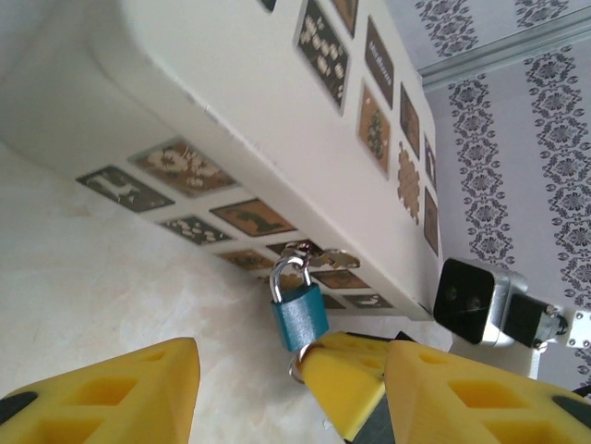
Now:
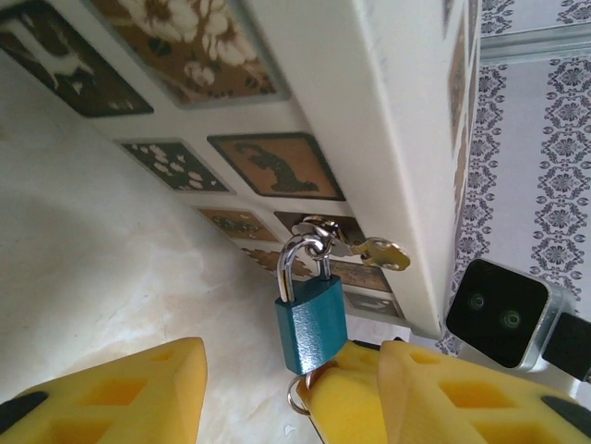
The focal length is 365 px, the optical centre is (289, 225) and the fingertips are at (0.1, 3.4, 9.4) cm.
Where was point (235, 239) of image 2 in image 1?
[250, 271]
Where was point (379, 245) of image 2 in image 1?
[333, 253]
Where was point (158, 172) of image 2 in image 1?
[186, 236]
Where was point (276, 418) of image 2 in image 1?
[313, 413]
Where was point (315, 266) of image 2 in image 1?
[302, 277]
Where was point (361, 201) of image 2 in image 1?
[305, 227]
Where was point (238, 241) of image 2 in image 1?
[253, 272]
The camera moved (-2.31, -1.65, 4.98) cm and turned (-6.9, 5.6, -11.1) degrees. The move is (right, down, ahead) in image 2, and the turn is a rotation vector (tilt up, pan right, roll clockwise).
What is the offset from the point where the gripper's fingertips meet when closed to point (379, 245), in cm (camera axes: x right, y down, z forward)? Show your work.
In image 1: (333, 253)
Lens distortion: small
Without the rotation = (333, 253) rotated by (6.9, -5.6, 11.1) degrees = (295, 214)
Disparity in x = 295 - 379 = -84 px
Pixels from centre = 295 - 289 = 6 px
Depth = (focal length * move right - pixels from centre * move ahead) / disparity = (365 * (-2.31) - 6 * 4.98) / (-84) = (-843.15 - 29.88) / (-84) = -873.03 / (-84) = 10.4 cm
Right of the camera = (x - centre x) * depth / focal length = (379 - 289) * 10.4 / 365 = 2.6 cm
Down from the camera = (y - centre y) * depth / focal length = (245 - 225) * 10.4 / 365 = 0.6 cm
From the fingertips = (right, down, depth) - fingertips = (2.6, 0.6, 10.4) - (0.1, 3.4, 9.4) = (2.5, -2.8, 1.0) cm
Would the fingertips close on that exact spot? no
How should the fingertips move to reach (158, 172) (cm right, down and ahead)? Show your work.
In image 1: (186, 236)
Lens distortion: small
Without the rotation = (186, 236) rotated by (6.9, -5.6, 11.1) degrees = (150, 167)
Disparity in x = 150 - 158 = -8 px, too small to triangulate
Depth by eye ≈ 11.4 cm
Right of the camera = (x - centre x) * depth / focal length = (158 - 289) * 11.4 / 365 = -4.1 cm
Down from the camera = (y - centre y) * depth / focal length = (172 - 225) * 11.4 / 365 = -1.7 cm
From the fingertips = (right, down, depth) - fingertips = (-4.1, -1.7, 11.4) - (0.1, 3.4, 9.4) = (-4.2, -5.1, 2.0) cm
Would the fingertips close on that exact spot? no
